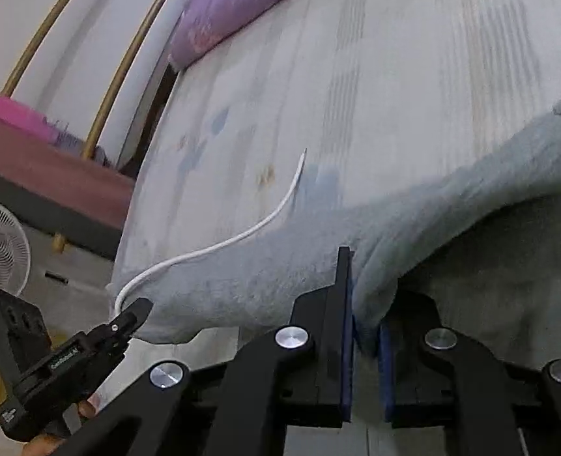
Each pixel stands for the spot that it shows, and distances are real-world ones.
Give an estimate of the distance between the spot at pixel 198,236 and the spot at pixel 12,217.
119.1 cm
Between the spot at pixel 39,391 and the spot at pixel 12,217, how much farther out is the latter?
113.8 cm
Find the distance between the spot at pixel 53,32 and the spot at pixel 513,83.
236.5 cm
